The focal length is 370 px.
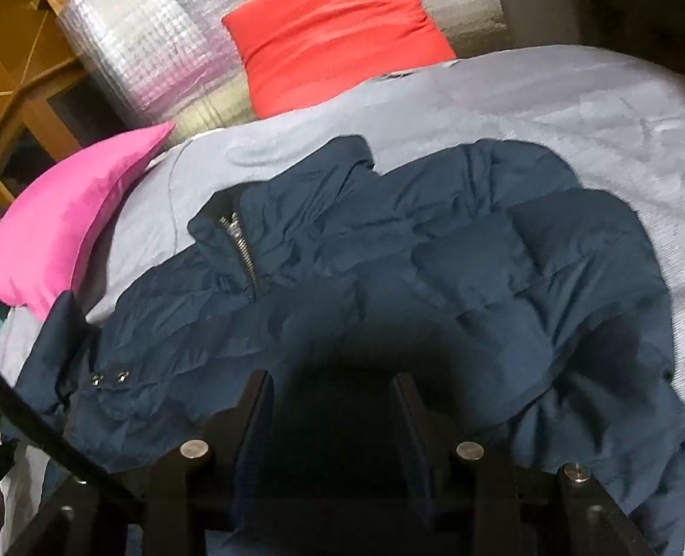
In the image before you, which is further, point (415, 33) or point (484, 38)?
point (484, 38)

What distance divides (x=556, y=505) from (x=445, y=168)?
8.40 inches

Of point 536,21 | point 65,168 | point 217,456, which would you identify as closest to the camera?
point 217,456

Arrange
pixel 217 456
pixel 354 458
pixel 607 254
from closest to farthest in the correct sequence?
pixel 217 456 < pixel 607 254 < pixel 354 458

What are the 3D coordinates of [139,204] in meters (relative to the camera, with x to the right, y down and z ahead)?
(-0.322, -0.120, 0.516)

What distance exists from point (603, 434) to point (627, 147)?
24.4cm

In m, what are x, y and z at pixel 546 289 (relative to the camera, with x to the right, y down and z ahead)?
(0.090, 0.005, 0.145)

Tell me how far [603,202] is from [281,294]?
210 millimetres

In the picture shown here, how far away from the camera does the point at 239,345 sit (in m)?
0.246

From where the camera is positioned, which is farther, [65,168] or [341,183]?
[65,168]

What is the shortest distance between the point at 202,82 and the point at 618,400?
1001 millimetres

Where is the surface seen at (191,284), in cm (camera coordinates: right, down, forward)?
(-14.1, 0.6, 32.4)

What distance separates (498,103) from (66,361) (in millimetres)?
533

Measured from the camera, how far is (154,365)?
0.916 feet

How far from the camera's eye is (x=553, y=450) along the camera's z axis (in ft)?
0.379

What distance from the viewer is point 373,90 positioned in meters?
0.511

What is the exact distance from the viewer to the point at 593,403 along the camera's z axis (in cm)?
11.2

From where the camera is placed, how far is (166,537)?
0.162 ft

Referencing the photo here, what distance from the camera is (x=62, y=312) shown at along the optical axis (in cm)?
31.0

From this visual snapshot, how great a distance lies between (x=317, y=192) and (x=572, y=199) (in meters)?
0.187

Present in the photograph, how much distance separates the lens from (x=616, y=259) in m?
0.128

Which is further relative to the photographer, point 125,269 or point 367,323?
point 125,269

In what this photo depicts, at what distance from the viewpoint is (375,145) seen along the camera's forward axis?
378 mm
